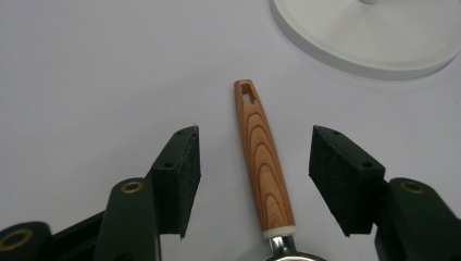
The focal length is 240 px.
The breadth of the wooden handle is about 0.021 m.
